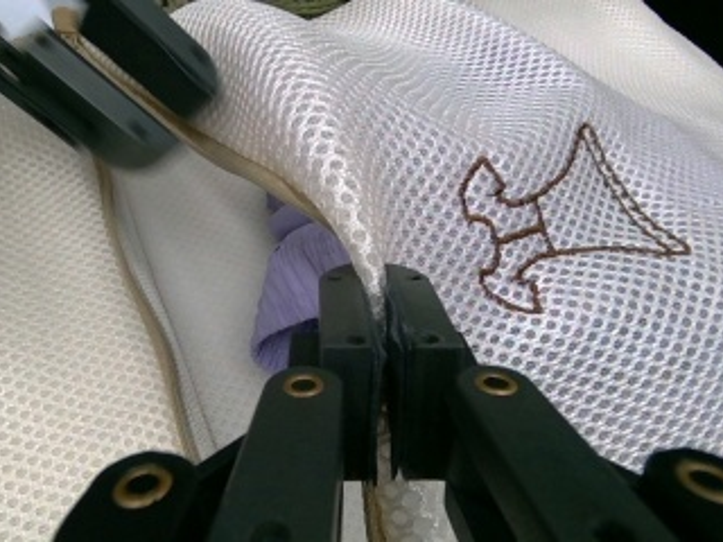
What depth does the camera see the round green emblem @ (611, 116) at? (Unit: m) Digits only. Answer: no round green emblem visible
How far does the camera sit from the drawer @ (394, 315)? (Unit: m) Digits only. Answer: drawer not visible
Farther one, the brown stitched emblem @ (554, 226) or the point at (715, 102)? Answer: point at (715, 102)
